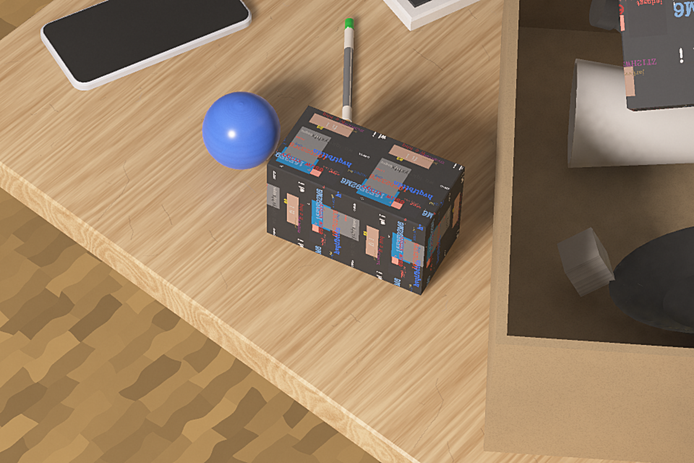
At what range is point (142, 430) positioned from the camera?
2.766m

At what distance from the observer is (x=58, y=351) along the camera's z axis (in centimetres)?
283.1

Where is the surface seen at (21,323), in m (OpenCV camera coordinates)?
(-0.365, 0.102, 2.855)

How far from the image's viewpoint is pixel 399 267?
5.834 feet

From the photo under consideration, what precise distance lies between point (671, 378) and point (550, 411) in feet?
0.284

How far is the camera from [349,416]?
172.7 cm

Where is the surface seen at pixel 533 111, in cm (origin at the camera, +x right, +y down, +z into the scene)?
(13.9, -8.9, 190.0)

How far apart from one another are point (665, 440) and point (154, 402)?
118.4 centimetres

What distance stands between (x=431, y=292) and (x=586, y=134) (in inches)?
6.23

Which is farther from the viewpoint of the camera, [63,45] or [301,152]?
[63,45]

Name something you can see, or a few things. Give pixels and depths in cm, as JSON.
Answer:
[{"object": "ball", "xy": [241, 130], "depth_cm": 181.9}, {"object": "pen", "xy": [348, 69], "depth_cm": 191.7}]

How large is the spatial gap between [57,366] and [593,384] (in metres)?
1.271

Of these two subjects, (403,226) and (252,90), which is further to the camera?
(252,90)

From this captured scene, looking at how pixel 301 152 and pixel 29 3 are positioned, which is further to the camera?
pixel 29 3

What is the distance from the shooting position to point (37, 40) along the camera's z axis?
76.34 inches

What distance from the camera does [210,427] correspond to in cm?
277.1

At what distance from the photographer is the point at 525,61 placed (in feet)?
6.339

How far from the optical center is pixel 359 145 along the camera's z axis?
1.778 meters
